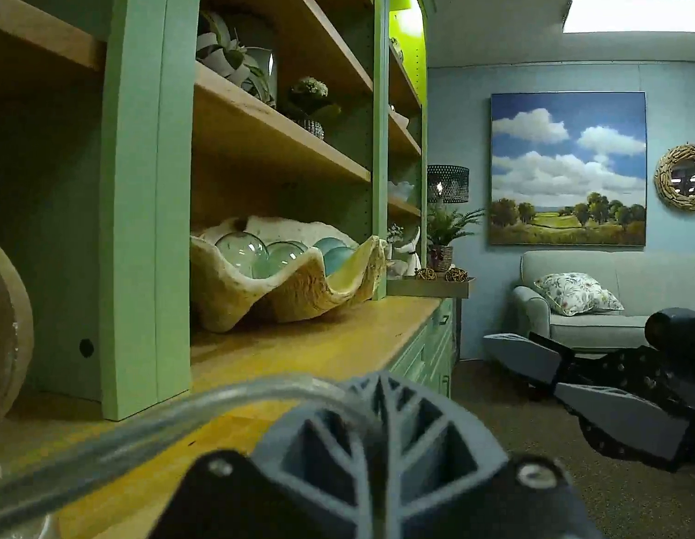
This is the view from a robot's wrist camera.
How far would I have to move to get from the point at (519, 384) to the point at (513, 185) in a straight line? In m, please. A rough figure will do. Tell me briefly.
It's about 1.5 m.

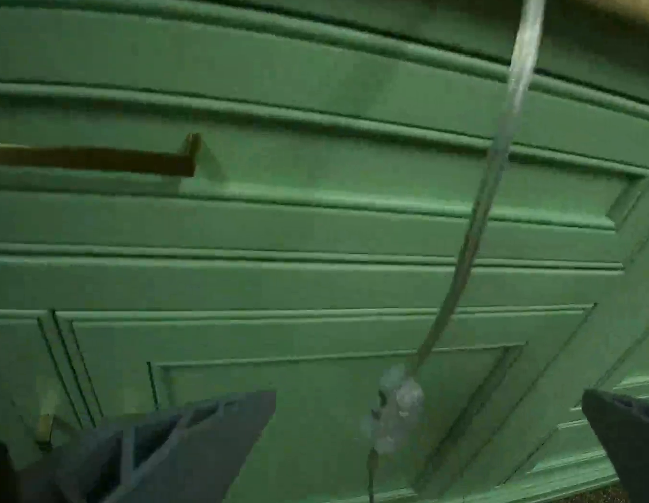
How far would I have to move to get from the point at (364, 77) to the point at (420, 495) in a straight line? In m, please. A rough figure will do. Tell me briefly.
It's about 0.6 m.

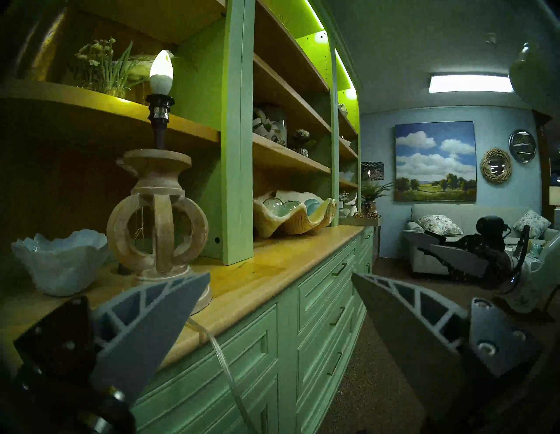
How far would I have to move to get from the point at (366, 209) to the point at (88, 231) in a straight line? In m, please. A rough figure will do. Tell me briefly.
It's about 2.6 m.

